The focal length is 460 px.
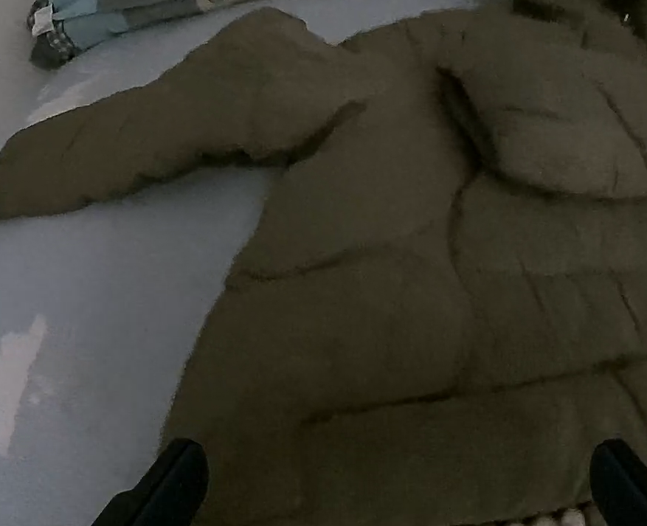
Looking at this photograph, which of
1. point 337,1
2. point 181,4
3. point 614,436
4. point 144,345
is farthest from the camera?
point 181,4

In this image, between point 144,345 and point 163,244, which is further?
point 163,244

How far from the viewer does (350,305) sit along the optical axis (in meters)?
0.18

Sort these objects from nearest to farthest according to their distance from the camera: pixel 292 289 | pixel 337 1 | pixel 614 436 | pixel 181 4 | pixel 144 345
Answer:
pixel 614 436 < pixel 292 289 < pixel 144 345 < pixel 337 1 < pixel 181 4

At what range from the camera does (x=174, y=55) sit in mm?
503

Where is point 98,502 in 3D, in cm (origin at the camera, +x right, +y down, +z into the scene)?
(-12.4, 11.8, 19.3)

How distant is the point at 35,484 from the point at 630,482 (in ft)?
0.95

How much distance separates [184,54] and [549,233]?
18.86 inches

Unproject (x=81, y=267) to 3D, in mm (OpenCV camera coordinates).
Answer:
(-179, -1, 301)

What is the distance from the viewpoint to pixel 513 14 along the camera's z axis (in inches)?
14.15

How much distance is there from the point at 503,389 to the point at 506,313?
32 millimetres

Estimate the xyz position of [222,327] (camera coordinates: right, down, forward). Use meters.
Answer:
(-0.044, 0.027, 0.193)

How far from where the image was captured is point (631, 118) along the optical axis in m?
0.17

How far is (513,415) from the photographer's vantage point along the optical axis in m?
0.14

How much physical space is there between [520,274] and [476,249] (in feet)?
0.07

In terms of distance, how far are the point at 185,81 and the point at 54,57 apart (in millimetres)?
527

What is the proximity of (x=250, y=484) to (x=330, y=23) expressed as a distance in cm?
45.9

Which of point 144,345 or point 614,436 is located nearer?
point 614,436

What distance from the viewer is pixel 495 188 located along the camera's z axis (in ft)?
0.68

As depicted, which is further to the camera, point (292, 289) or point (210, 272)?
point (210, 272)

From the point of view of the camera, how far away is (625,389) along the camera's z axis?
13.2cm

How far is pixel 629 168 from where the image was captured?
0.533 ft

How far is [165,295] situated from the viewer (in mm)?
262
